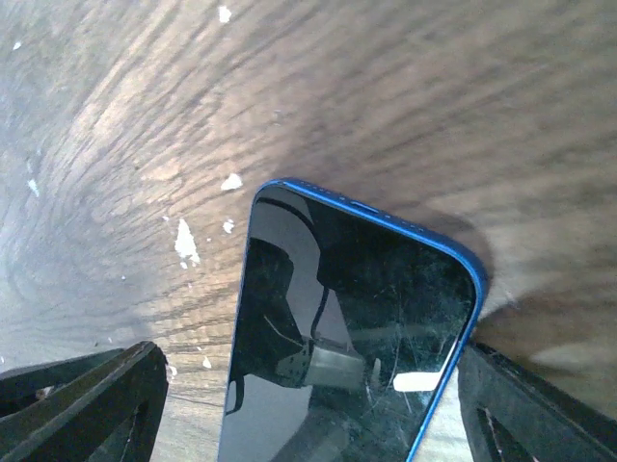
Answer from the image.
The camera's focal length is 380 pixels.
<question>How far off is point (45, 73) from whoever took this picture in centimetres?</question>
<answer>About 20.0 centimetres</answer>
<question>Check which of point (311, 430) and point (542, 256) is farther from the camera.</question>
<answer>Point (311, 430)</answer>
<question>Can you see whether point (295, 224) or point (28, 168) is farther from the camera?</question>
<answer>Point (28, 168)</answer>
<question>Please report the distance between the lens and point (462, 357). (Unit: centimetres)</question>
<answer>About 9.4 centimetres</answer>
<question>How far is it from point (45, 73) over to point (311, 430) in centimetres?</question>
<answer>About 22.1 centimetres</answer>
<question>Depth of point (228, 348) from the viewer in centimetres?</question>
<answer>About 16.0 centimetres</answer>
